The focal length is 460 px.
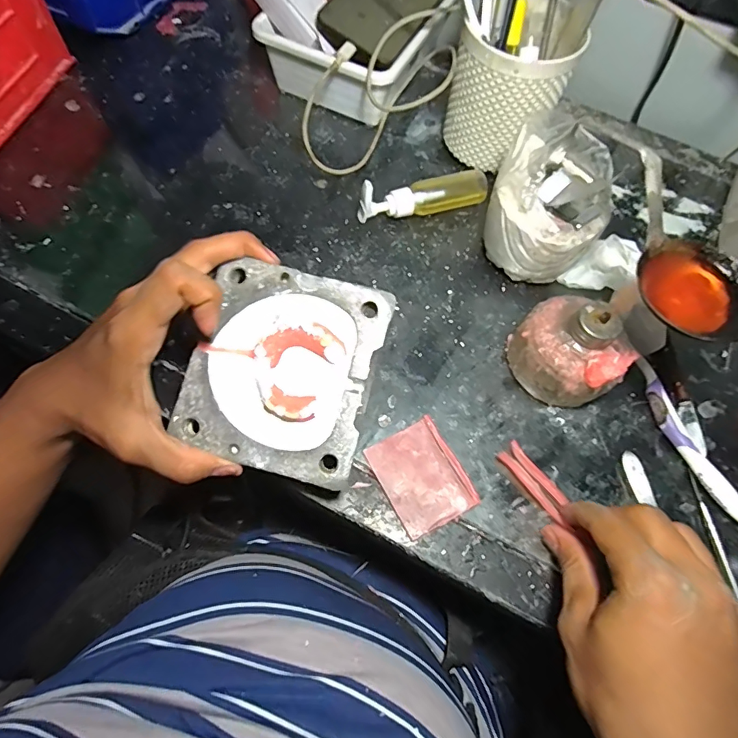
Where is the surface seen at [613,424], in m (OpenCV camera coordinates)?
(0.181, 0.041, 0.343)

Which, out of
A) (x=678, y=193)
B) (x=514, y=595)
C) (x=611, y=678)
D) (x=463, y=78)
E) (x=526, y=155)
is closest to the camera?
(x=611, y=678)

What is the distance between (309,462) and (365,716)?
0.495 ft

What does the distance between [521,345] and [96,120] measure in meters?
0.44

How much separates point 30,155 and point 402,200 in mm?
333

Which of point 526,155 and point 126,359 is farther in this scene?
point 526,155

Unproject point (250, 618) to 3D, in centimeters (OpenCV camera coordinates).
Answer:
(-7.8, 16.4, 30.5)

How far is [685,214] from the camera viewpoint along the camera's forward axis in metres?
0.44

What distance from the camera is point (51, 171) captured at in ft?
1.34

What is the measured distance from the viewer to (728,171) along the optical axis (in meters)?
0.46

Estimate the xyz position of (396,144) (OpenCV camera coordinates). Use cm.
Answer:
(2.6, -21.6, 44.8)

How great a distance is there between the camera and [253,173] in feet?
1.38

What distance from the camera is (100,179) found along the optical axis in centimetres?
40.7

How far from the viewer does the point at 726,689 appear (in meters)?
0.20

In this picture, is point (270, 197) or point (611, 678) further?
point (270, 197)

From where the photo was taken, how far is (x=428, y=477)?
1.041 feet

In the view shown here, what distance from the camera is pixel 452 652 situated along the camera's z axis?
1.159 feet

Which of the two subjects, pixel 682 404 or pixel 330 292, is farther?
pixel 682 404

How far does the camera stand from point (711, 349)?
14.69 inches

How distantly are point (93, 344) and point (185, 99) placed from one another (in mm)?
316

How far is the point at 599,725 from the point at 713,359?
0.29 metres

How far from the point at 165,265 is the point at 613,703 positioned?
301 millimetres

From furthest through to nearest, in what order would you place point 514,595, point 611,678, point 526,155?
point 526,155, point 514,595, point 611,678
